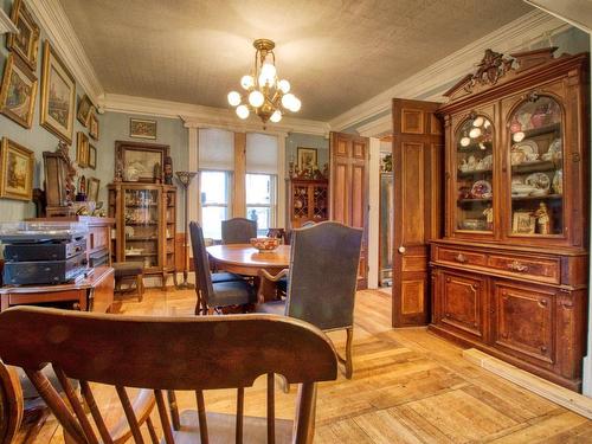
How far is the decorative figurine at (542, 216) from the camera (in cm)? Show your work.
Edges: (539, 202), (546, 234)
True span ≈ 23.3 cm
Span in pixels = √((546 − 539)² + (234 − 202)²) = 33 px
Focal length ≈ 310 px
Depth = focal length × true span ÷ span in pixels = 310 × 23.3 ÷ 33 = 218.9 cm
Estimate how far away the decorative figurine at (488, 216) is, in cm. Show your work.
Edges: (488, 205), (490, 230)
True span ≈ 20.8 cm
Span in pixels = √((490 − 488)² + (230 − 205)²) = 25 px
Depth = focal length × true span ÷ span in pixels = 310 × 20.8 ÷ 25 = 257.9 cm
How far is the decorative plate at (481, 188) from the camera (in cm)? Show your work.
Edges: (471, 189), (491, 189)
True span ≈ 17.9 cm
Span in pixels = 491 − 471 = 20 px
Depth = focal length × true span ÷ span in pixels = 310 × 17.9 ÷ 20 = 277.4 cm
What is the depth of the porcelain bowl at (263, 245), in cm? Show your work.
Edges: (250, 243), (279, 242)
True span ≈ 26.3 cm
Span in pixels = √((279 − 250)² + (243 − 242)²) = 29 px
Depth = focal length × true span ÷ span in pixels = 310 × 26.3 ÷ 29 = 281.1 cm
